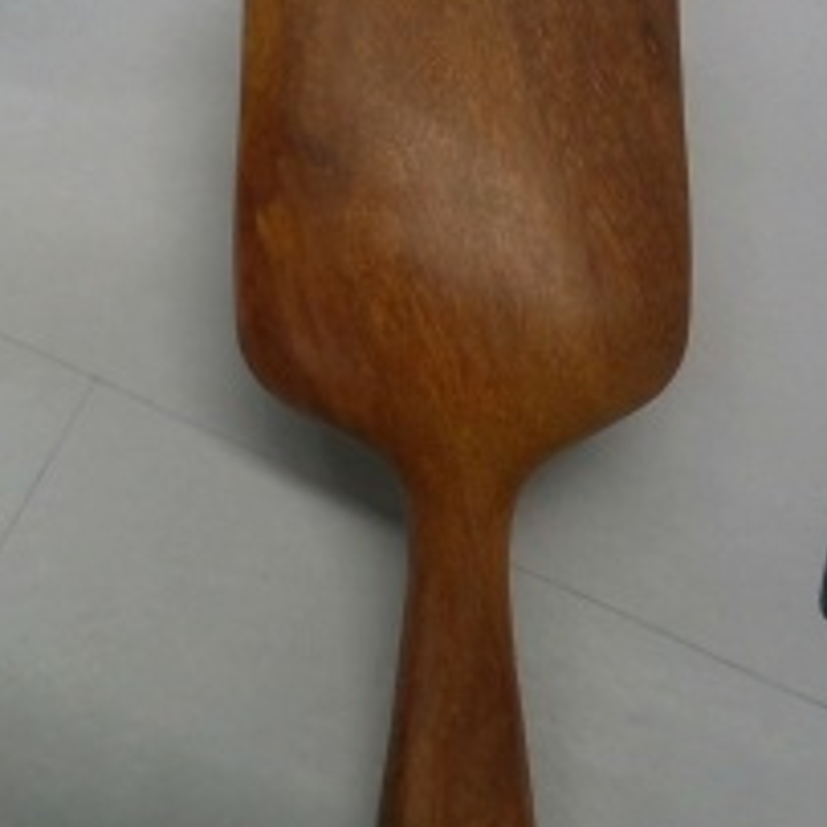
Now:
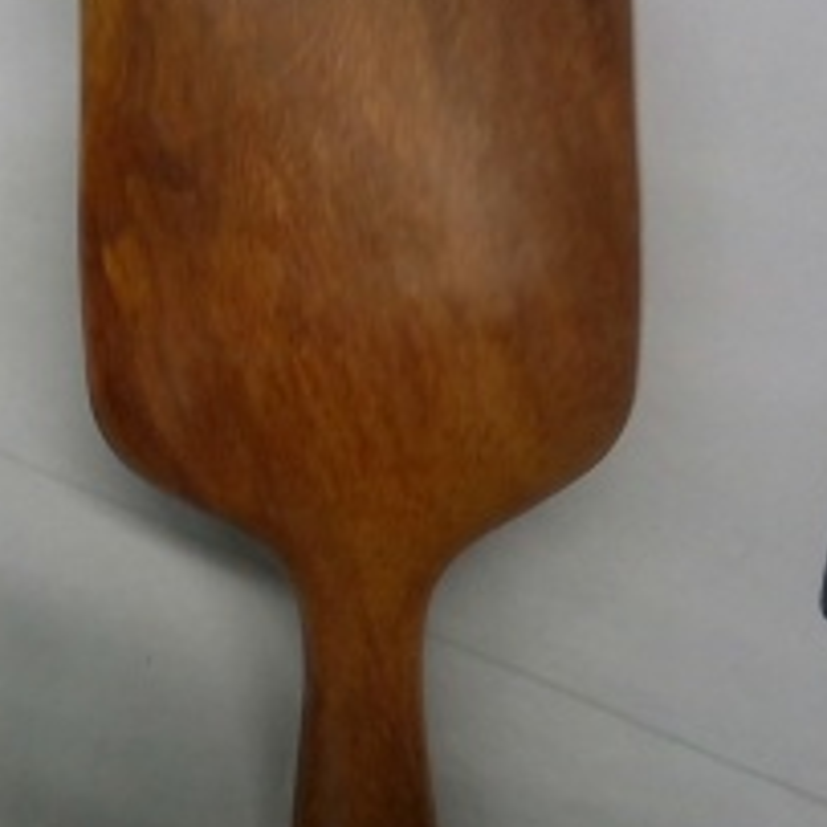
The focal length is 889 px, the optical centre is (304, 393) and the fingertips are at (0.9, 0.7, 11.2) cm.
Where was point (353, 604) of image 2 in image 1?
[453, 497]
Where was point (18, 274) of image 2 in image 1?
[164, 260]
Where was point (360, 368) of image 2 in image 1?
[463, 302]
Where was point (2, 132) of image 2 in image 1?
[155, 149]
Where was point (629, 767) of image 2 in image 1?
[688, 686]
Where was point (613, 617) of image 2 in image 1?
[671, 555]
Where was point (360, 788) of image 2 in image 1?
[456, 657]
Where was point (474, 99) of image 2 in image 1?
[555, 101]
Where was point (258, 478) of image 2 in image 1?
[378, 390]
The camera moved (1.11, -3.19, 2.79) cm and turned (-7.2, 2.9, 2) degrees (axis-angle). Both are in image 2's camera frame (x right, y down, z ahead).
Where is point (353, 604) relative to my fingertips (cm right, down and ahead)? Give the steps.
Same point in image 1: (453, 497)
Lens distortion: small
With the camera's turn undone = (453, 497) rotated by (7.2, -2.9, -2) degrees = (408, 380)
Shift in y = 380 − 604 = -224 px
Pixels from centre = 380 − 393 = -13 px
Depth = (focal length × move down − pixels from centre × move ahead) / shift = (889 × (-3.19) − (-13) × 2.79) / (-224) = (-2835.91 − (-36.27)) / (-224) = -2799.64 / (-224) = 12.5 cm
Right of the camera = (x − centre x) × depth / focal length = (353 − 304) × 12.5 / 889 = 0.7 cm
Down from the camera = (y − centre y) × depth / focal length = (604 − 393) × 12.5 / 889 = 3.0 cm
From the fingertips = (right, down, depth) − fingertips = (0.7, 3.0, 12.5) − (0.9, 0.7, 11.2) = (-0.2, 2.3, 1.3) cm
Would the fingertips close on that exact spot? no
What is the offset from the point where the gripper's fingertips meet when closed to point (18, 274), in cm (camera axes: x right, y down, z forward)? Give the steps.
Same point in image 1: (164, 260)
Lens distortion: small
With the camera's turn undone = (164, 260) rotated by (7.2, -2.9, -2) degrees = (106, 147)
Shift in y = 147 − 274 = -127 px
Pixels from centre = 147 − 393 = -246 px
Depth = (focal length × move down − pixels from centre × move ahead) / shift = (889 × (-3.19) − (-246) × 2.79) / (-127) = (-2835.91 − (-686.34)) / (-127) = -2149.57 / (-127) = 16.9 cm
Right of the camera = (x − centre x) × depth / focal length = (18 − 304) × 16.9 / 889 = -5.4 cm
Down from the camera = (y − centre y) × depth / focal length = (274 − 393) × 16.9 / 889 = -2.3 cm
From the fingertips = (right, down, depth) − fingertips = (-5.4, -2.3, 16.9) − (0.9, 0.7, 11.2) = (-6.3, -3.0, 5.7) cm
Would the fingertips close on that exact spot? no
